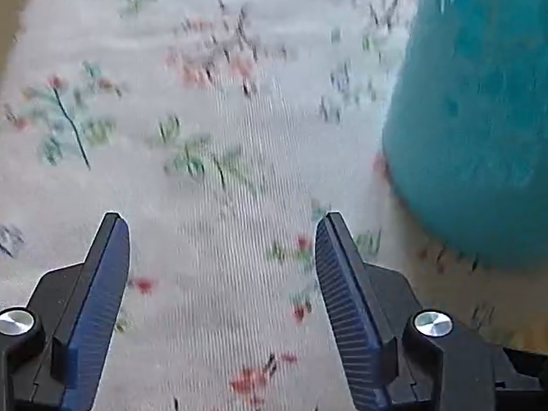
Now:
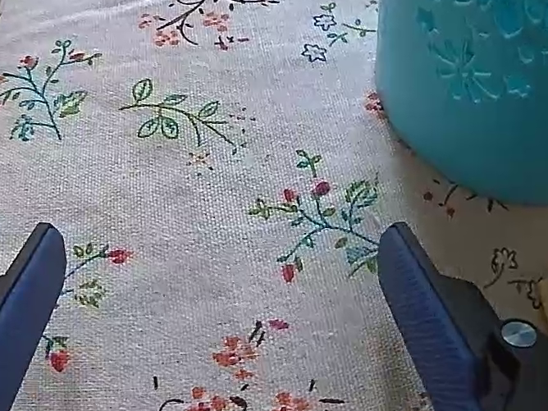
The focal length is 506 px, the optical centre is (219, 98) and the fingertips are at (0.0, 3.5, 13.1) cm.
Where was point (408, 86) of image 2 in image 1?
[418, 156]
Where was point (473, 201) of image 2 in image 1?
[461, 262]
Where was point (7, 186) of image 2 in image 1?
[34, 206]
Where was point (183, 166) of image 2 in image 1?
[206, 205]
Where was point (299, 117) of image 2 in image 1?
[314, 170]
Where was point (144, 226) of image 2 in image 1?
[169, 258]
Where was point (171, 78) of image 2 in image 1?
[197, 118]
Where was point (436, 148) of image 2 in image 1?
[434, 212]
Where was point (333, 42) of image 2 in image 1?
[347, 101]
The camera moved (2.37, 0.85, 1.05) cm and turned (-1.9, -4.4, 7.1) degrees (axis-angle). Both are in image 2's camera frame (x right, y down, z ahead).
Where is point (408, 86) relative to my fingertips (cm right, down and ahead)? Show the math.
Same point in image 1: (418, 156)
Lens distortion: too large to triangulate
Depth ≈ 14.1 cm
Right of the camera ≈ 5.5 cm
Down from the camera ≈ -0.4 cm
From the fingertips = (right, down, depth) - fingertips = (5.5, -0.4, 14.1) - (0.0, 3.5, 13.1) = (5.5, -3.9, 1.0) cm
Between the fingers? no
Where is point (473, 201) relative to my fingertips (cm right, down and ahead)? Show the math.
Same point in image 1: (461, 262)
Lens distortion: too large to triangulate
Depth ≈ 13.9 cm
Right of the camera ≈ 7.8 cm
Down from the camera ≈ 3.2 cm
From the fingertips = (right, down, depth) - fingertips = (7.8, 3.2, 13.9) - (0.0, 3.5, 13.1) = (7.8, -0.3, 0.8) cm
Between the fingers? no
